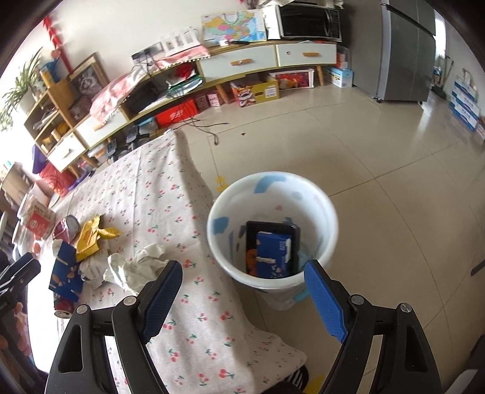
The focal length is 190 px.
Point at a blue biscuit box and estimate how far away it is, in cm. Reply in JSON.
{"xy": [273, 248], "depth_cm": 31.5}
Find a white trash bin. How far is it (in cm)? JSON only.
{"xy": [280, 197], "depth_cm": 34.4}
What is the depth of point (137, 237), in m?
0.271
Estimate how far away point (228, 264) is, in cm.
23.0
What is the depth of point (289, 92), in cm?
107.7
